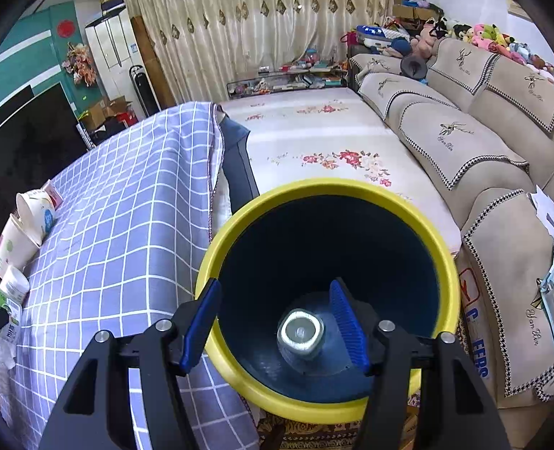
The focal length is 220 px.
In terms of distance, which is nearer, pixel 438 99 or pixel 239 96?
pixel 438 99

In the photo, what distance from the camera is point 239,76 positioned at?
2134 mm

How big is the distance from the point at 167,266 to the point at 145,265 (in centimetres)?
1.7

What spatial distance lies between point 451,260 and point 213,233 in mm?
247

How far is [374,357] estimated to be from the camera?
0.058 m

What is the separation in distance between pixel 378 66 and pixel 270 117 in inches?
39.58

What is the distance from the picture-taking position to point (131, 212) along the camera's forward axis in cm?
18.5

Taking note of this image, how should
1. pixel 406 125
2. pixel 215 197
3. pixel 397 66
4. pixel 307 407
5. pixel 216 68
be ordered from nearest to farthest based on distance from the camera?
1. pixel 307 407
2. pixel 215 197
3. pixel 406 125
4. pixel 397 66
5. pixel 216 68

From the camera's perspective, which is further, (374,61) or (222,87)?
(222,87)

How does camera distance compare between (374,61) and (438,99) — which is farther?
(374,61)

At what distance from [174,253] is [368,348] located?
15.9 cm

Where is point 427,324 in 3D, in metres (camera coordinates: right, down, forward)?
(0.135, 0.088, 0.149)

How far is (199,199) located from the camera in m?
0.255

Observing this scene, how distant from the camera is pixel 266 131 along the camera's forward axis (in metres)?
1.357

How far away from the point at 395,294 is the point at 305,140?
1134 mm

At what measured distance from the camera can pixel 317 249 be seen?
28.2 cm

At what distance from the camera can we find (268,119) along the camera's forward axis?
1500 millimetres

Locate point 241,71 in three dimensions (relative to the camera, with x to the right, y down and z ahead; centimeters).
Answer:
(-40.9, -178.3, 209.8)

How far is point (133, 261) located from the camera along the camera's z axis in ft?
0.483

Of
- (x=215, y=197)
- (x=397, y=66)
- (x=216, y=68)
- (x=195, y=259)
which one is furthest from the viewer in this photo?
(x=216, y=68)

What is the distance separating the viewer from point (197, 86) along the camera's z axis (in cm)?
214.2

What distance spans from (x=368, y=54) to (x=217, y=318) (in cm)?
211.8

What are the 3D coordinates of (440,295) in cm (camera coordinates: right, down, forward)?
(14.4, 6.1, 14.7)
